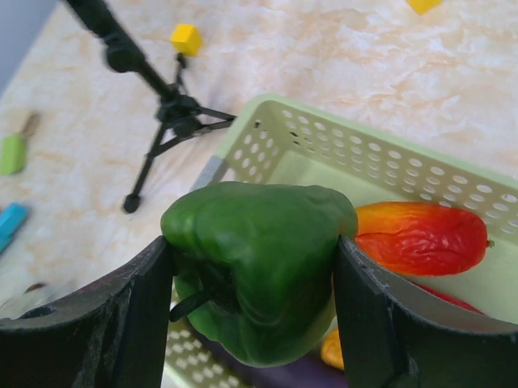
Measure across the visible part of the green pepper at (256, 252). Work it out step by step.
Actual size ≈ 6.7 cm
Edges: (252, 365), (260, 184)
Apparent size = √((260 - 252)² + (365 - 184)²) = 181 px
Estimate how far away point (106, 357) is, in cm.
7.2
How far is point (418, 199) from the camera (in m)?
0.284
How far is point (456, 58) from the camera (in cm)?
33.3
